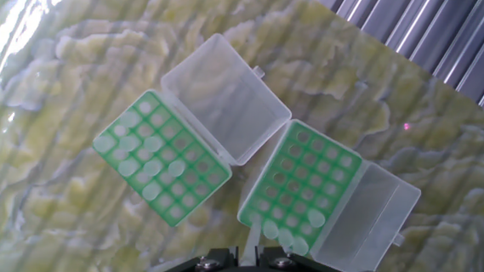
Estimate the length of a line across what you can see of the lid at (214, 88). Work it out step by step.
True span ≈ 15.3 cm
Opposite edges: (186, 59), (265, 141)
Span in the image = sqrt((265 - 186)^2 + (141 - 59)^2) = 114 px
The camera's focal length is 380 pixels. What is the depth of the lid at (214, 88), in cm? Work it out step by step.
Depth = focal length * true span / span in the image = 380 * 15.3 / 114 = 51.0 cm
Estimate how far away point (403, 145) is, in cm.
54.2
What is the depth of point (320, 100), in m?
0.532
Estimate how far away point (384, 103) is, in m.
0.535
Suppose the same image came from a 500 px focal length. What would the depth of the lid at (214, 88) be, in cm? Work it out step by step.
Depth = focal length * true span / span in the image = 500 * 15.3 / 114 = 67.1 cm
